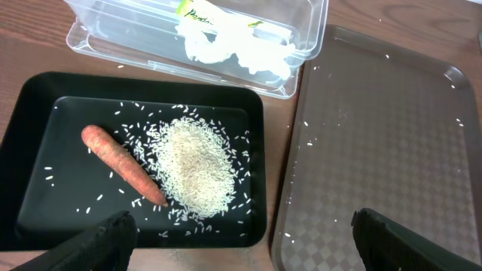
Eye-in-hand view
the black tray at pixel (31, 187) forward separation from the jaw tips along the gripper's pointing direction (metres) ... 0.142
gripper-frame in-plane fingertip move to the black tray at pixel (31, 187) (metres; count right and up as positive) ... (-0.231, -0.095)
